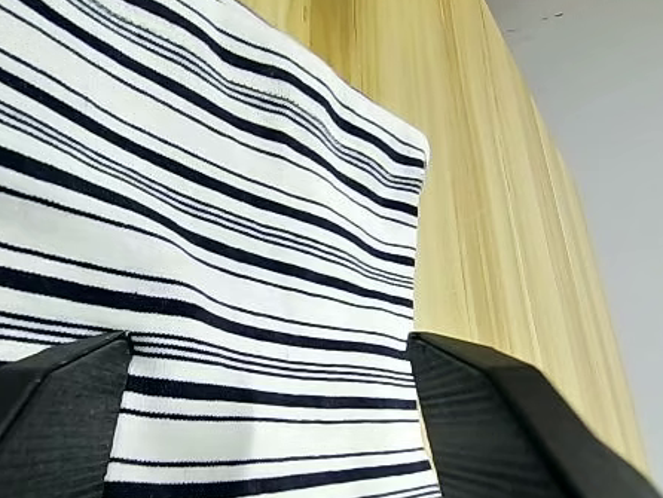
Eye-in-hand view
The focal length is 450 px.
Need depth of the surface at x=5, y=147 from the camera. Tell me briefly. The z-distance from the camera to the surface at x=5, y=147 is 94 millimeters.
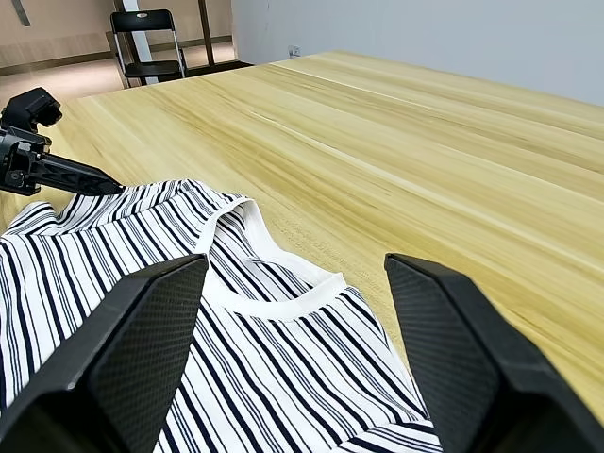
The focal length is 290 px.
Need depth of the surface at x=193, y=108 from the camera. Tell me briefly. The z-distance from the camera to the surface at x=193, y=108 is 559 millimeters.
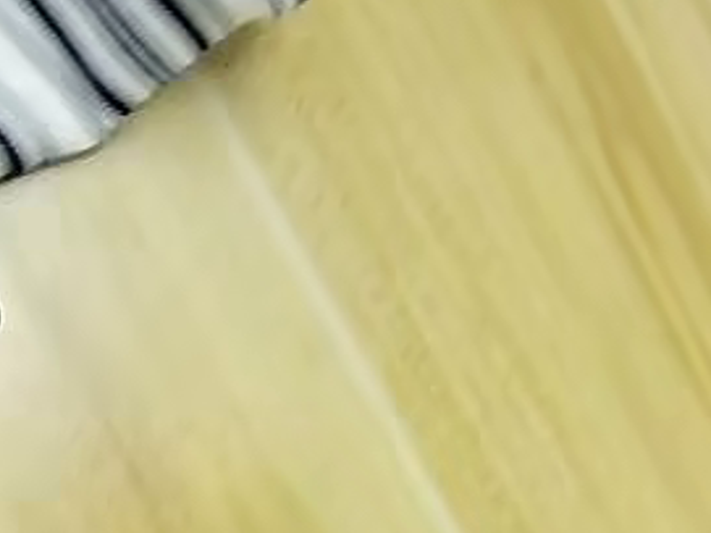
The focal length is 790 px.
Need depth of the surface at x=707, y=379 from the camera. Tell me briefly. The z-distance from the camera to the surface at x=707, y=379 is 211 millimeters.
